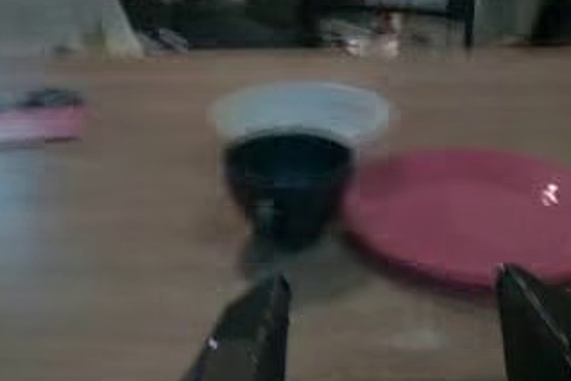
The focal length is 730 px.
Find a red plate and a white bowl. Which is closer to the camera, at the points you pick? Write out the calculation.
Red plate: at (448, 215), depth ≈ 53.5 cm
White bowl: at (349, 115), depth ≈ 62.9 cm
Comparison: 53.5 < 62.9
Closer: red plate
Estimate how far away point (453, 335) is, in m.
0.416
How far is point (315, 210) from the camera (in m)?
0.469
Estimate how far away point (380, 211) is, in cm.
53.0
